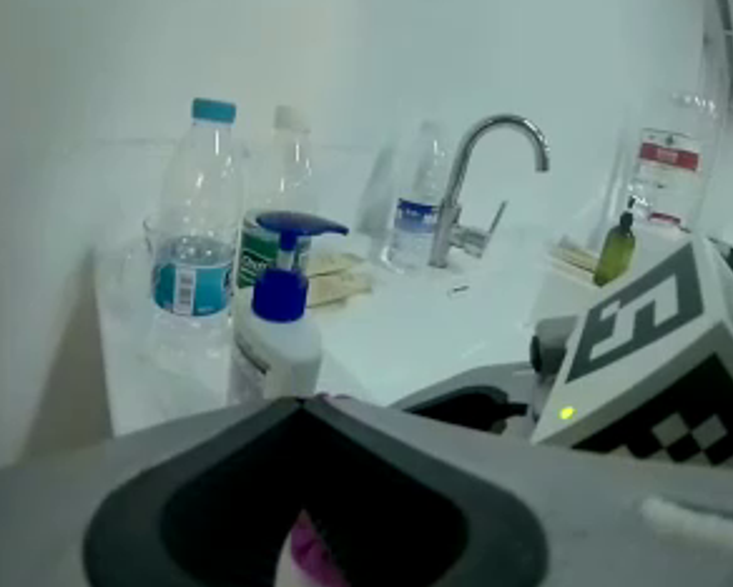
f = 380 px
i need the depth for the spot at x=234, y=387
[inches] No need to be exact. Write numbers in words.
nine inches
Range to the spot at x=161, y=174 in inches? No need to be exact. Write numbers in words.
fourteen inches
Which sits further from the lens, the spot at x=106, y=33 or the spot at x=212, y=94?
the spot at x=212, y=94
